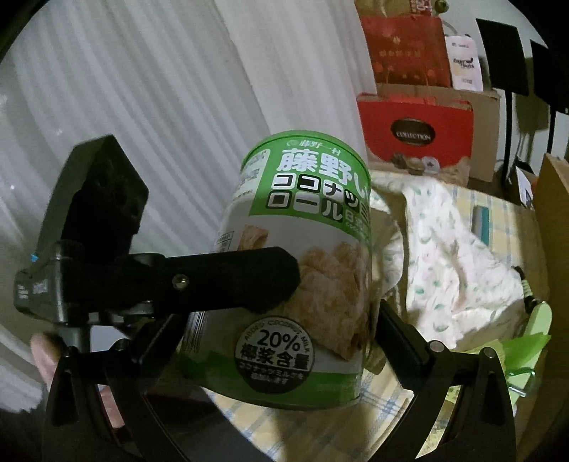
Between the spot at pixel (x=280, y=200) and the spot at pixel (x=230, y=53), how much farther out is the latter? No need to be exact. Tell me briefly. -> by 148mm
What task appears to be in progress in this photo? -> A gripper appears to be grasping or handling a packaged item above a cluttered table.
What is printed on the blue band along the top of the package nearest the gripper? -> The band along the top of that package is green rather than blue, and it bears white East Asian characters.
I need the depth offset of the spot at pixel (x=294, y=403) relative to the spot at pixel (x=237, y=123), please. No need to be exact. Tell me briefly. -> My estimate is -268mm.
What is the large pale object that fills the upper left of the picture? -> A pale, pleated curtain or similar fabric
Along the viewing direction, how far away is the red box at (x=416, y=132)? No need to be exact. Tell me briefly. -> About 420mm from the camera.
